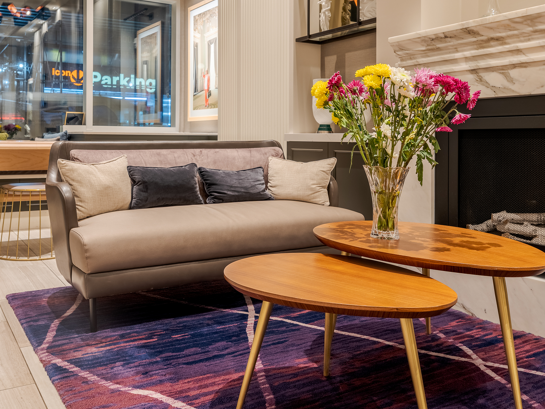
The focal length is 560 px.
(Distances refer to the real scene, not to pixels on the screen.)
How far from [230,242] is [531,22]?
1.68m

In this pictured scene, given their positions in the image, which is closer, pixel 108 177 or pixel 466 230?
pixel 466 230

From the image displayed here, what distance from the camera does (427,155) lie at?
199cm

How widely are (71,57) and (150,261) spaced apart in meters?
4.96

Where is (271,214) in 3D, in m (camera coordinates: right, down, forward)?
(-0.01, 0.06, 3.06)

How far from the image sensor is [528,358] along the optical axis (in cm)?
231

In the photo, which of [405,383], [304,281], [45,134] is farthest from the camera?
[45,134]

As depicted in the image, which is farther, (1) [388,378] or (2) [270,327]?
(2) [270,327]

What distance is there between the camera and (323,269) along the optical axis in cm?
185

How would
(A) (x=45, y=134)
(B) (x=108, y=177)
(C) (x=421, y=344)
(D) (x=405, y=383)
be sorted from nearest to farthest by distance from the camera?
1. (D) (x=405, y=383)
2. (C) (x=421, y=344)
3. (B) (x=108, y=177)
4. (A) (x=45, y=134)

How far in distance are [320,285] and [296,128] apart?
10.6ft

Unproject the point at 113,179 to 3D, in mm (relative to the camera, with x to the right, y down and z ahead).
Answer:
(-858, -133, 2992)

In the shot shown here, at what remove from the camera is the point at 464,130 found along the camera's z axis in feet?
9.98

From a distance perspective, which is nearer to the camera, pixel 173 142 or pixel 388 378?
pixel 388 378

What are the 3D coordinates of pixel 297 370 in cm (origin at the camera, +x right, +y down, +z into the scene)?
(9, 62, 210)

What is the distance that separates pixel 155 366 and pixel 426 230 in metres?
1.20

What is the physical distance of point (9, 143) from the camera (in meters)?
3.90

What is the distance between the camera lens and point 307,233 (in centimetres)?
311

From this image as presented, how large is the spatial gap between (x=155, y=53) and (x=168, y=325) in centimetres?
550

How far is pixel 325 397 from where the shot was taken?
189 cm

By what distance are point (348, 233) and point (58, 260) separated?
1530mm

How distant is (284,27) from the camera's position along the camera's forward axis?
4685 millimetres

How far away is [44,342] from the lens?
7.68ft
